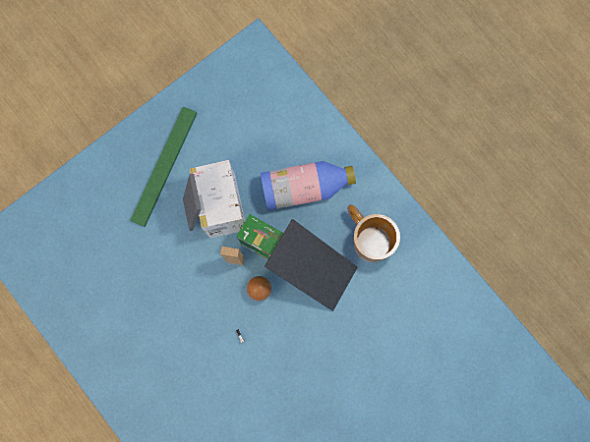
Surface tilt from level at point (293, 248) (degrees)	43
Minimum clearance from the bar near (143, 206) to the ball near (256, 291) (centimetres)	19.6
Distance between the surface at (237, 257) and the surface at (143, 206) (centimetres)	20.7
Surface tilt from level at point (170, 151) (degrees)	1
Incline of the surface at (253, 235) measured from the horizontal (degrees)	0
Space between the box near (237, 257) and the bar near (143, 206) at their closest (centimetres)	14.6
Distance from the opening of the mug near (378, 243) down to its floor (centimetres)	6.6
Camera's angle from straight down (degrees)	11
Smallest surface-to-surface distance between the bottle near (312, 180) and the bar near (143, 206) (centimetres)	14.6
